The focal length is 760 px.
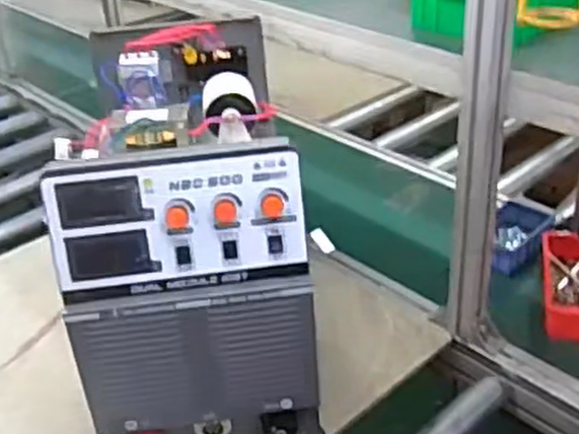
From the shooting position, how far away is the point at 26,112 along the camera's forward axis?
199.4cm

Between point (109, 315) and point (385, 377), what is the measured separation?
1.479 ft

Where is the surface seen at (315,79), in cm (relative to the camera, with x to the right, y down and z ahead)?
(7.4, -38.3, 210.3)

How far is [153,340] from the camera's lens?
822mm

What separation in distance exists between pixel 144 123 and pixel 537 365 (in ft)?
2.07

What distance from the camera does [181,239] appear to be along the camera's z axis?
789mm

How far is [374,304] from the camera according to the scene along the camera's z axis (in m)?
1.21

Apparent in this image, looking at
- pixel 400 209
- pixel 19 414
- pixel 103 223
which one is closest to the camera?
pixel 103 223

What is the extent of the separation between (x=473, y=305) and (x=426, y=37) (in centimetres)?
38.4

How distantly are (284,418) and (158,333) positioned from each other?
20.4 centimetres

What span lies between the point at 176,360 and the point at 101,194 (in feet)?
0.67

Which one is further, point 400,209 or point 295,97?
point 295,97

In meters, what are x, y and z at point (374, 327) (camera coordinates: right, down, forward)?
(0.130, 0.167, 1.149)

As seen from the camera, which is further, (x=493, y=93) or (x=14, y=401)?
(x=14, y=401)

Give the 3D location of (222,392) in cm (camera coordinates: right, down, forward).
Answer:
(-7.7, 20.3, 87.7)

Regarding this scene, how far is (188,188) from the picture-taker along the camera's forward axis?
77.7 centimetres

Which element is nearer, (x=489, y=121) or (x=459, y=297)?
(x=489, y=121)

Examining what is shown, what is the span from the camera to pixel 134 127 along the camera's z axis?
0.98 meters

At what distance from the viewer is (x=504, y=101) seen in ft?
2.94

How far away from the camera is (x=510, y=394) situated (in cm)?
104.5

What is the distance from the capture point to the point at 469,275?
3.443 ft

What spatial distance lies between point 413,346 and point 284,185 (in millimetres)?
421

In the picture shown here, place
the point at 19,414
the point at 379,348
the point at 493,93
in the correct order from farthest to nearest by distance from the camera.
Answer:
the point at 379,348 > the point at 19,414 > the point at 493,93
